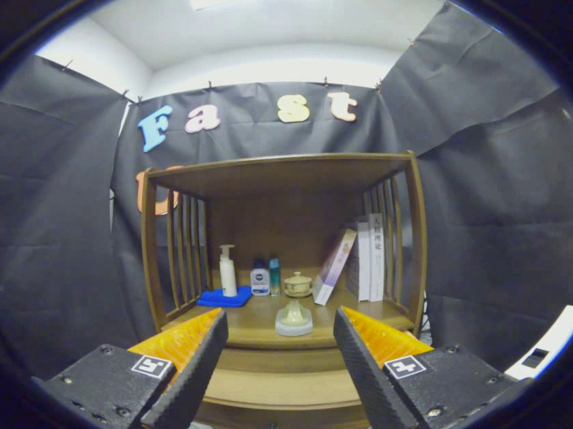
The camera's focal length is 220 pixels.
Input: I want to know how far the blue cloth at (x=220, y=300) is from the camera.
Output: approximately 55.5 cm
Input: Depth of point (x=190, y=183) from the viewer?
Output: approximately 49.5 cm
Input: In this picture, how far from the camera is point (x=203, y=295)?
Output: approximately 56.1 cm
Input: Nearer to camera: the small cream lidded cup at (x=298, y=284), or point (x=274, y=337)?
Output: point (x=274, y=337)
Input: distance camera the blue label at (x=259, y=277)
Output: approximately 66.5 cm
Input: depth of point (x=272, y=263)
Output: approximately 66.4 cm
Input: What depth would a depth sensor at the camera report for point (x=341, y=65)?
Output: approximately 142.7 cm
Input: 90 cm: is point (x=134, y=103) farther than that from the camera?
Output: yes
